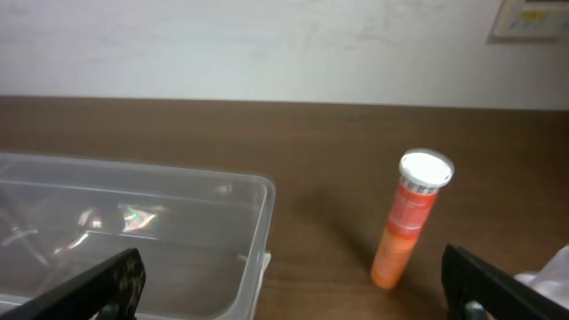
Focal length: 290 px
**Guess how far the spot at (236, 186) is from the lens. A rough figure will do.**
26cm

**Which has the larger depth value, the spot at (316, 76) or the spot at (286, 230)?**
the spot at (316, 76)

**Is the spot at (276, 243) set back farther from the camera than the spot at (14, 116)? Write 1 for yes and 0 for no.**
0

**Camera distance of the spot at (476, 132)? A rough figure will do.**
51cm

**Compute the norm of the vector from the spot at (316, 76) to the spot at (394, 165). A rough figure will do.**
25cm

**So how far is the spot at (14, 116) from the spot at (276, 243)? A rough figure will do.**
60cm

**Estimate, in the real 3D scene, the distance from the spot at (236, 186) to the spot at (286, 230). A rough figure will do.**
10cm

